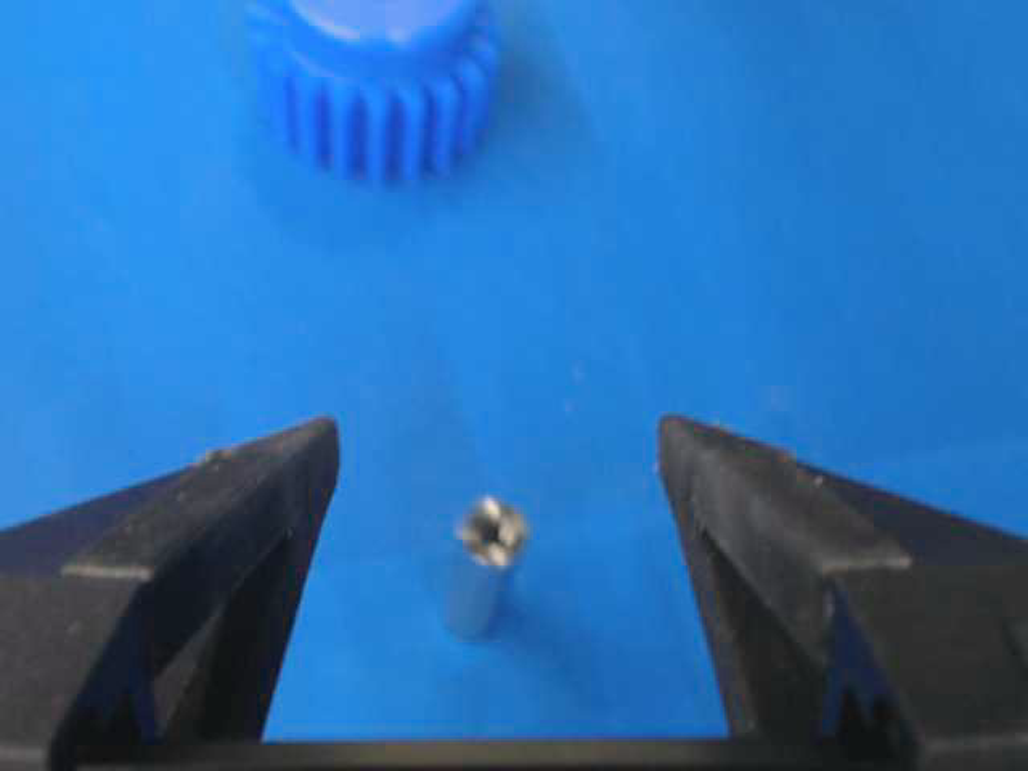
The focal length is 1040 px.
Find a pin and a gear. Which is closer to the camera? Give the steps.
Pin: pixel (479, 566), depth ≈ 18.1 cm
Gear: pixel (387, 89), depth ≈ 25.4 cm
Compare the depths: 18.1 < 25.4
Answer: pin
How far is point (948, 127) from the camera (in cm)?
31.2
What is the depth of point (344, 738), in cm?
20.7
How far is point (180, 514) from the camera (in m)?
0.107
